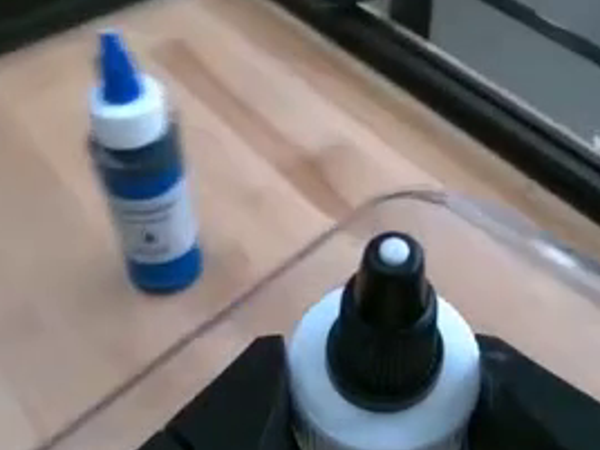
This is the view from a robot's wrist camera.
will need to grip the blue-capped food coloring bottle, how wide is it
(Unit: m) 0.030 metres
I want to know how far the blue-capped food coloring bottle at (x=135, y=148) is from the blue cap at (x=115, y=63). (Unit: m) 0.030 metres
